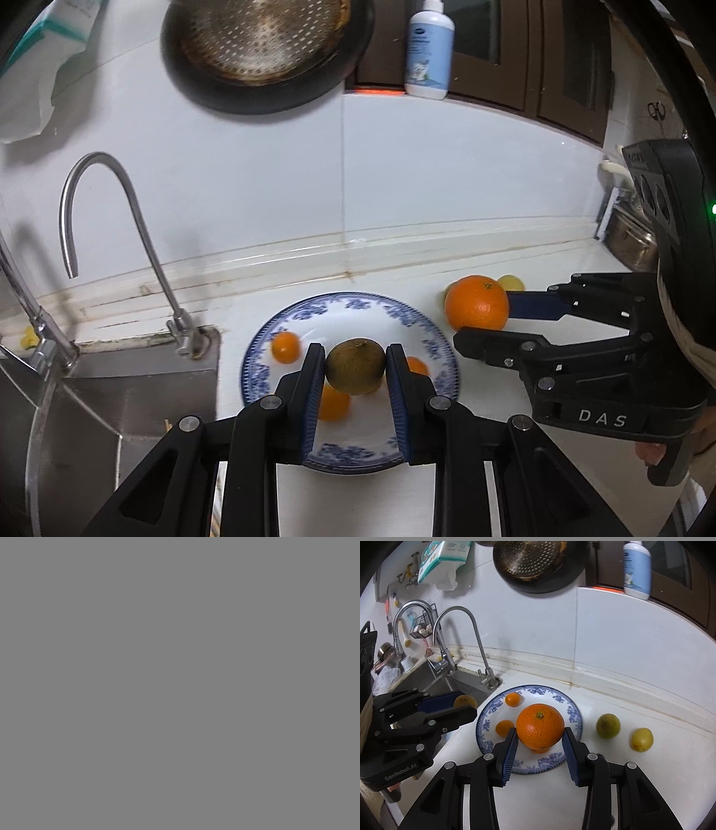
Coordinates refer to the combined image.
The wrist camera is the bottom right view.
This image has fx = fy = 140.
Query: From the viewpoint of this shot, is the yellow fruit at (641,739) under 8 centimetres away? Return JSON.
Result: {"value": false}
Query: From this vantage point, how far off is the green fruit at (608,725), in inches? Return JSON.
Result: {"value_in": 8.5}
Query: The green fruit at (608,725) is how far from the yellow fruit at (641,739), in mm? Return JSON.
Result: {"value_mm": 73}
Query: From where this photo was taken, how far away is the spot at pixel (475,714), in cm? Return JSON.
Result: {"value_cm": 12.8}
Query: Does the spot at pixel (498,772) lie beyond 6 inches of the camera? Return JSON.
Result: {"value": false}
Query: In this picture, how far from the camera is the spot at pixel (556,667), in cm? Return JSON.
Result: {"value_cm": 35.3}
